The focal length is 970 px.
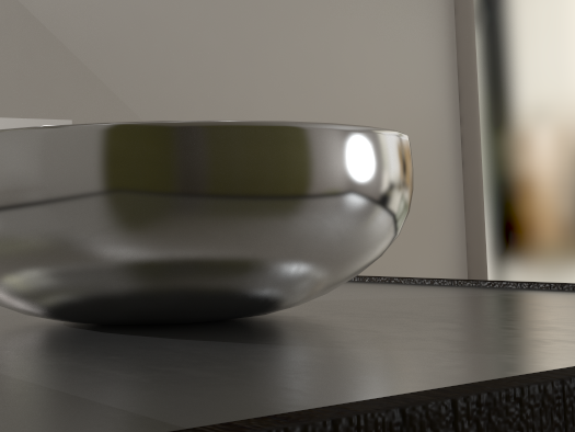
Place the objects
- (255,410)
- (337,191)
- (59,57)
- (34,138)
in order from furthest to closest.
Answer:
(59,57), (337,191), (34,138), (255,410)

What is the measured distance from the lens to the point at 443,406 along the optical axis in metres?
0.28

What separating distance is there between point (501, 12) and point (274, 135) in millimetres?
4878

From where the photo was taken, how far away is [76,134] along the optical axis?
1.48 ft

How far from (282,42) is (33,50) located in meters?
1.29

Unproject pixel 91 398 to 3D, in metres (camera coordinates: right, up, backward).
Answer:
(-0.06, -0.06, -0.32)

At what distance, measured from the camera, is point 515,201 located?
5.08 m

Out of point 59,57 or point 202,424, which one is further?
point 59,57

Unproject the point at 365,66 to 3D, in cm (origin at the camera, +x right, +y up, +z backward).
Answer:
(40, 76, -496)

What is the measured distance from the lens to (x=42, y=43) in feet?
12.7

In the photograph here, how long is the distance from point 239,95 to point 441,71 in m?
1.36

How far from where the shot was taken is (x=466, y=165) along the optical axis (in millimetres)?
5356

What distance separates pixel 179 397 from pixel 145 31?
3998 mm

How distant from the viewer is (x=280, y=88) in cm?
463

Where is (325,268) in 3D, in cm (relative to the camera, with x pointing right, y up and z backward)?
(2, -3, -52)

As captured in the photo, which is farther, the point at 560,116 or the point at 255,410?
the point at 560,116

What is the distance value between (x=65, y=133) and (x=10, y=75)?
139 inches

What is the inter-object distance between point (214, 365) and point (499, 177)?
193 inches

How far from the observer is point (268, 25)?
4595 millimetres

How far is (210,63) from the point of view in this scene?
4384 mm

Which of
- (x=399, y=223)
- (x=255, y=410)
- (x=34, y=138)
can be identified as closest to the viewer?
(x=255, y=410)

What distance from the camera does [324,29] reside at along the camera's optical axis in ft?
15.8

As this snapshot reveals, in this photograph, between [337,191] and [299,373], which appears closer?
[299,373]
